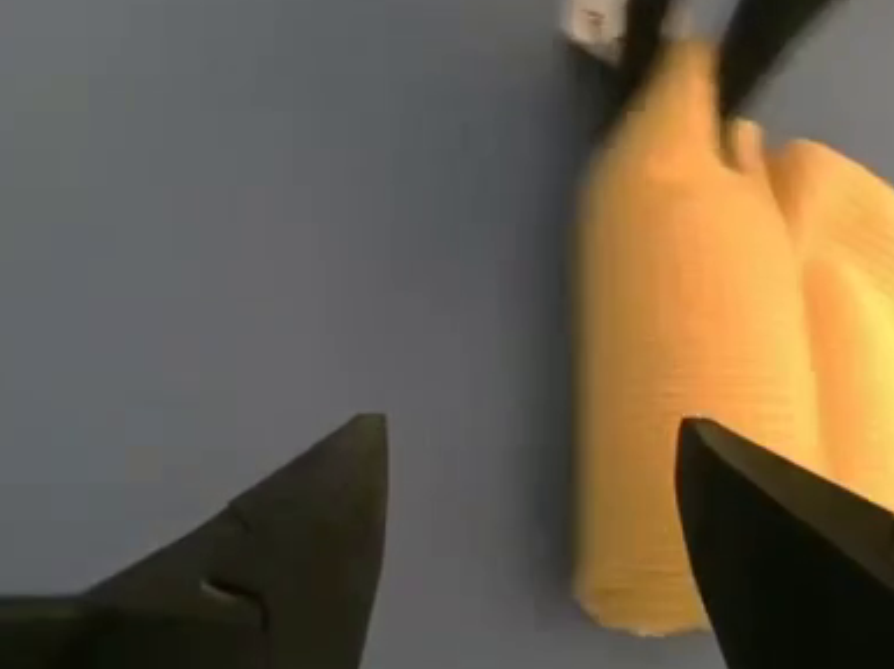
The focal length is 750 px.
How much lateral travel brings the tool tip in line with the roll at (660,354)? Something like 1.2 in to the right.
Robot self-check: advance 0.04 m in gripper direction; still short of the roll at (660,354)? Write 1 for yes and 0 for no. 1
